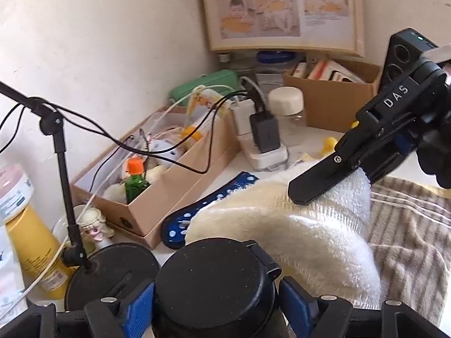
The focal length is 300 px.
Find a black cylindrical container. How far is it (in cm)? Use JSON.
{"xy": [216, 306], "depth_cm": 11.3}
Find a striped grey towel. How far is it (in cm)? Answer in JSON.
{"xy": [414, 225], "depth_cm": 35.5}
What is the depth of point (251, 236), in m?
0.199
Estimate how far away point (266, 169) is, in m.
0.521
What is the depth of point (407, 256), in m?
0.323
